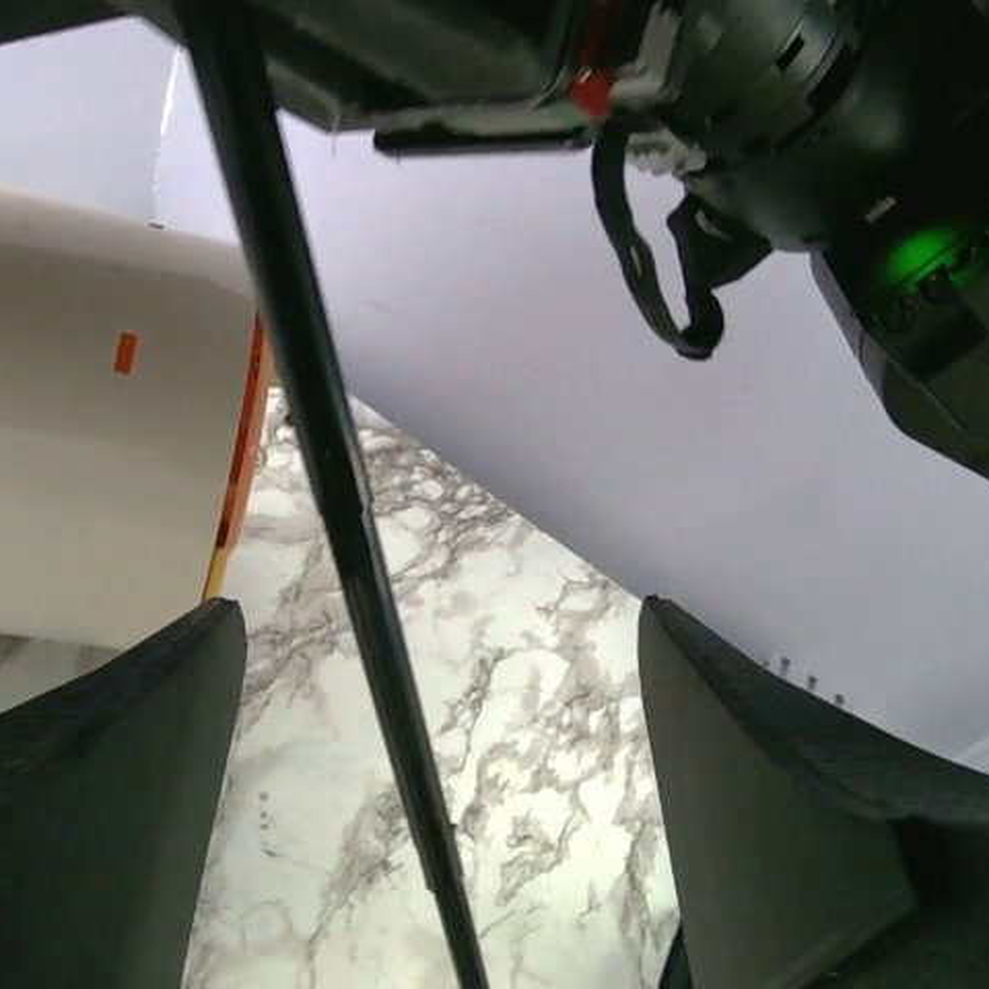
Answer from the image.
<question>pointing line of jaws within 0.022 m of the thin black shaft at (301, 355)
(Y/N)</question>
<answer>N</answer>
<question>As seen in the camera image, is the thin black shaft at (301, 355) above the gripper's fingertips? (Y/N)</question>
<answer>Y</answer>
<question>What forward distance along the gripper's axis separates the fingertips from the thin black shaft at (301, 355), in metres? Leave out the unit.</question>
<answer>0.006</answer>
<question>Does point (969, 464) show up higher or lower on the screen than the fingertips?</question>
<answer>higher</answer>
